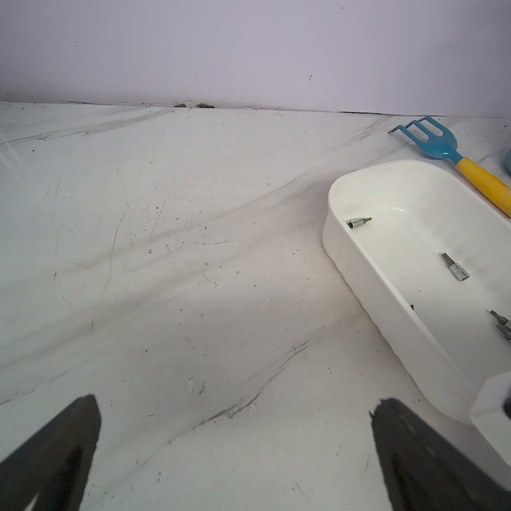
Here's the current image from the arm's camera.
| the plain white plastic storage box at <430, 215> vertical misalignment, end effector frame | Down: 3.4 cm. |
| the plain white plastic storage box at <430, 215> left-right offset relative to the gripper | Right: 23.3 cm. |
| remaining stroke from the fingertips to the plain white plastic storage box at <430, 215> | 27.0 cm. |
